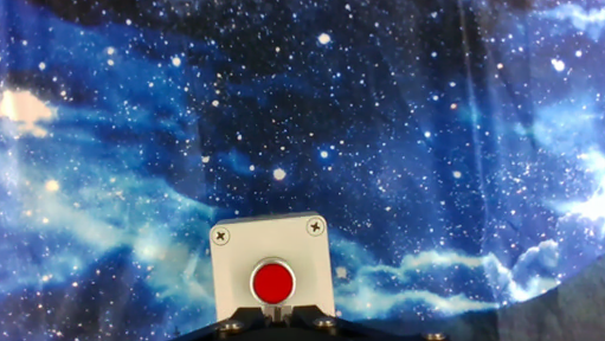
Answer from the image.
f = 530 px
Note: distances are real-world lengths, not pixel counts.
(1) How far would I have to move to get from pixel (100, 190) to pixel (77, 313) in a straight line?
Solution: That's roughly 9.1 cm.
(2) So how far is pixel (81, 233) from pixel (399, 255)?
Solution: Looks like 23.3 cm.
(3) For this image, determine the depth of pixel (21, 320).
Solution: 38.0 cm from the camera.
